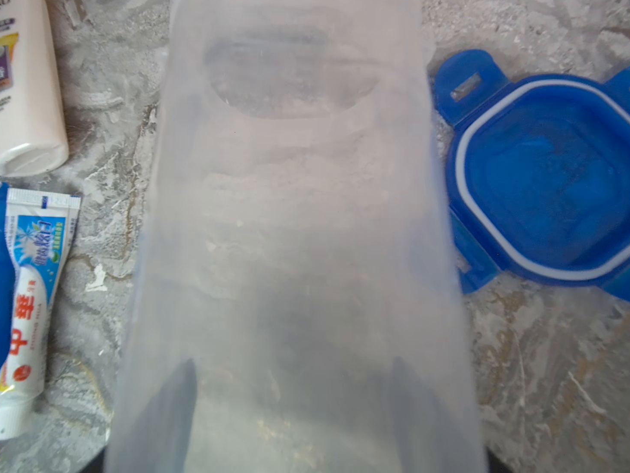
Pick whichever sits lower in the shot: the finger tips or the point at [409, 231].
the finger tips
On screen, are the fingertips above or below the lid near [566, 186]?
below
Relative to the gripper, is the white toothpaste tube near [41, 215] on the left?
yes
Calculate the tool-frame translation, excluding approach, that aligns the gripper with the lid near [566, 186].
0.120 metres right and 0.040 metres up
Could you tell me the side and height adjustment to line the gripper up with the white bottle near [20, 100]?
0.149 metres left and 0.068 metres up
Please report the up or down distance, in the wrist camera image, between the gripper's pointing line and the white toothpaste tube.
0.017 metres up
